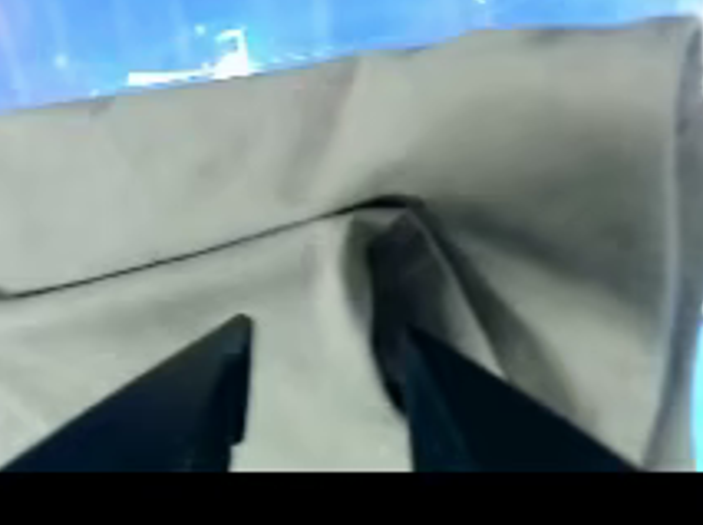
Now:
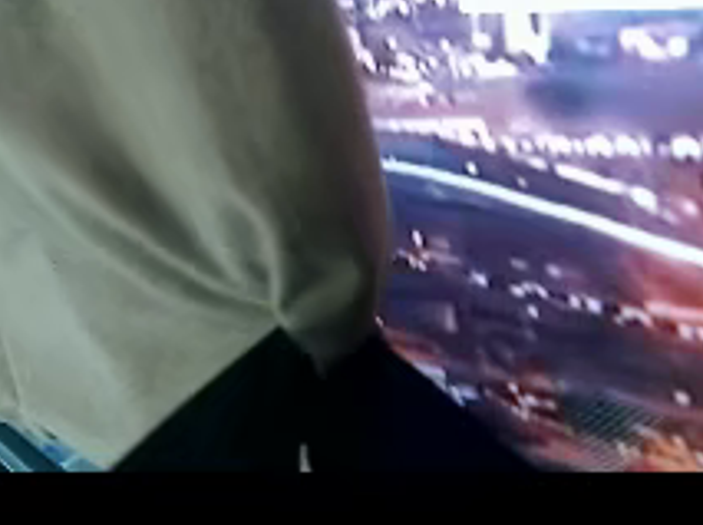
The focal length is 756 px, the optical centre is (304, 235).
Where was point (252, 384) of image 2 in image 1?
on the gripper
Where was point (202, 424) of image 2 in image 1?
on the gripper
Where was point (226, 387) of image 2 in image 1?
on the gripper
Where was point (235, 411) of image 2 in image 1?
on the gripper
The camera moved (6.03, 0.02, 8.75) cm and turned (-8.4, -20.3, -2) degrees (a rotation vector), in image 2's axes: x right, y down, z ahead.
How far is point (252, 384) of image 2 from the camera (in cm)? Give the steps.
Match in image 1: it moves with the camera, so can't triangulate
Depth ≈ 12.6 cm
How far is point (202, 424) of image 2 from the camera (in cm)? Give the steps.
Match in image 1: it moves with the camera, so can't triangulate
Depth ≈ 11.2 cm
